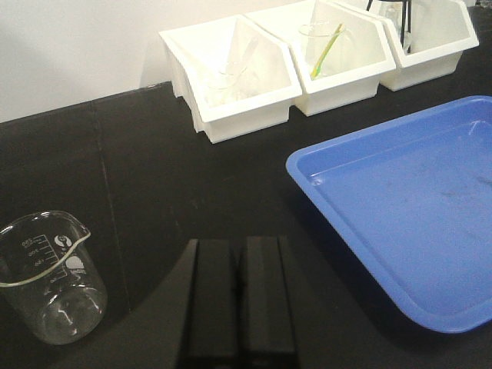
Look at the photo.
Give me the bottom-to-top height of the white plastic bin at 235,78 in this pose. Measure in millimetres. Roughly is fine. 111 mm
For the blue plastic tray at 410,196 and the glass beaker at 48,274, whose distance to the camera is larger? The blue plastic tray
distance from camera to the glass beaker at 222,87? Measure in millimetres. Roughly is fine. 671 mm
